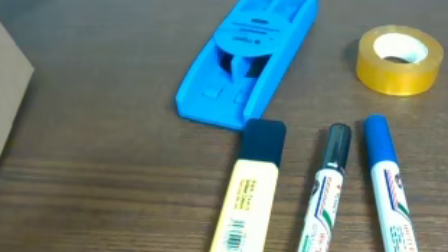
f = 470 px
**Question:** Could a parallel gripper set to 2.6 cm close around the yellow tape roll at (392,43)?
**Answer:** no

